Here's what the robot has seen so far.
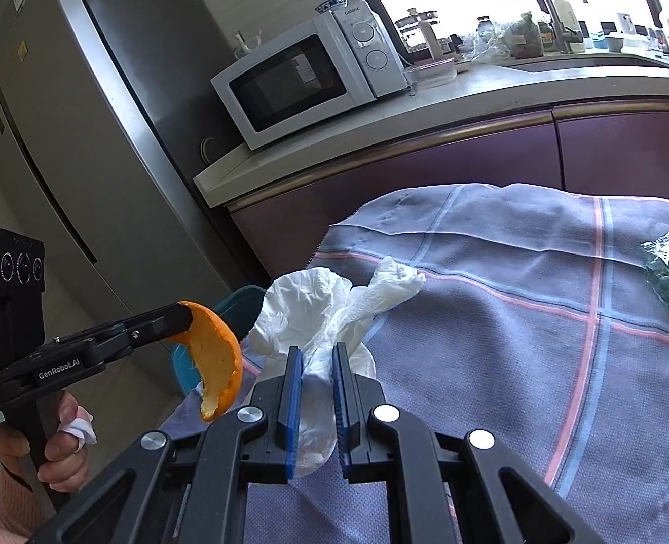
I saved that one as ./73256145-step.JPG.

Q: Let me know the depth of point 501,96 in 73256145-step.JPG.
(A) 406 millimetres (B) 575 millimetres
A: (A) 406 millimetres
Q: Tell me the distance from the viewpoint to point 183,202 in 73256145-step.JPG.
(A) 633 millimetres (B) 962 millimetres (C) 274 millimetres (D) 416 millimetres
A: (A) 633 millimetres
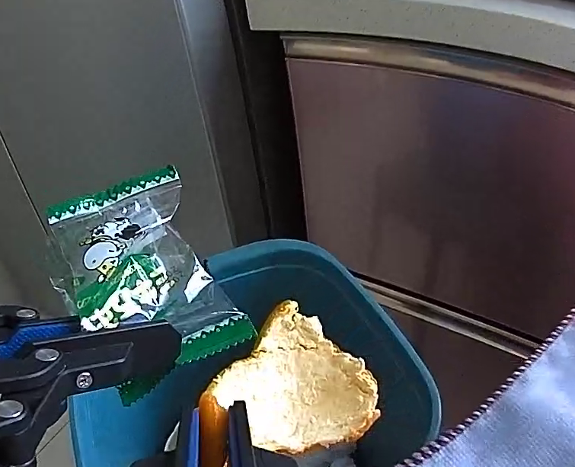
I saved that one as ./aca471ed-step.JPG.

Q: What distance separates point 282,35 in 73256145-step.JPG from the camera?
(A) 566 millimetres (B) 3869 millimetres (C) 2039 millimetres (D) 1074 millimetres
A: (A) 566 millimetres
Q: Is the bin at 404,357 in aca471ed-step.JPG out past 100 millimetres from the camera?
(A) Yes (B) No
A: (A) Yes
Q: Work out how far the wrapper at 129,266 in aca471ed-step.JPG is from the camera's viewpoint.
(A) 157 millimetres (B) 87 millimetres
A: (A) 157 millimetres
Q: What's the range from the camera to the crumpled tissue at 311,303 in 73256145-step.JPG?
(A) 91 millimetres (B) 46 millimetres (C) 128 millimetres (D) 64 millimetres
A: (C) 128 millimetres
